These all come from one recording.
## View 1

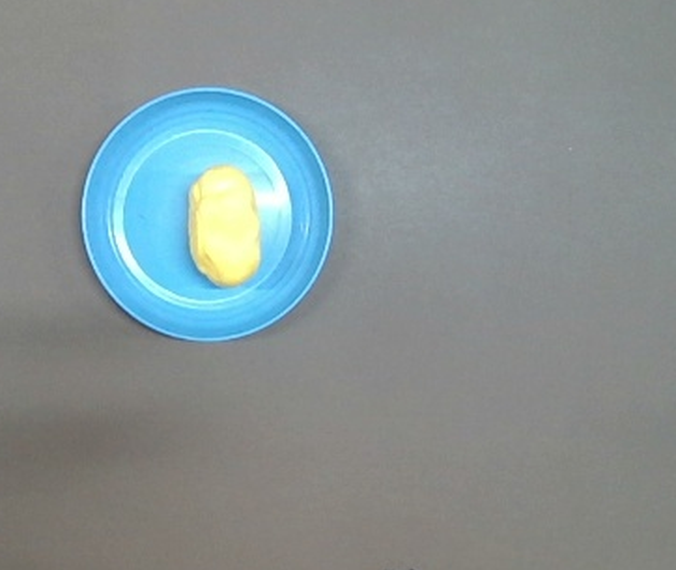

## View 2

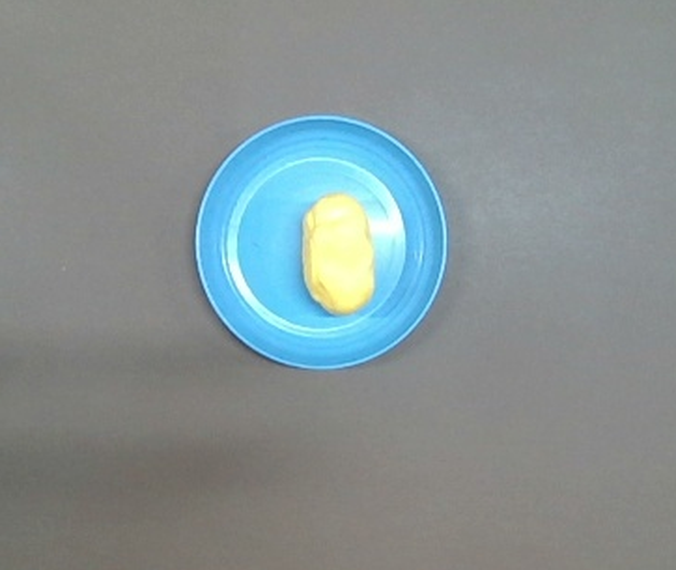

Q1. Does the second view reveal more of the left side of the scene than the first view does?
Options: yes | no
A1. yes

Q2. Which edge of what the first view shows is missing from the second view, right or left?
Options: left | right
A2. right

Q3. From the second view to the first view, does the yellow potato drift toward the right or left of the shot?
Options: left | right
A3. left

